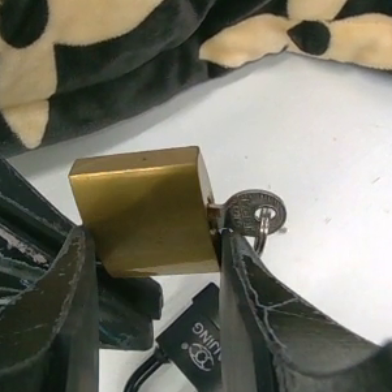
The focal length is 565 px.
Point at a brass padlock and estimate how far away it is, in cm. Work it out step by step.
Location: (143, 211)
Edges: (84, 221), (207, 208)
Size in the image = √((207 - 84)² + (221 - 208)²) = 124 px
Actual size ≈ 3.0 cm
Depth = focal length · actual size / size in the image = 565 · 3.0 / 124 = 13.7 cm
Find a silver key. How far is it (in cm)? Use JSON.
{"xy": [254, 211], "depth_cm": 14.5}
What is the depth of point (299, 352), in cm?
7.1
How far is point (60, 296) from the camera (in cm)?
9.7
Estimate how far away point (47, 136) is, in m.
0.354
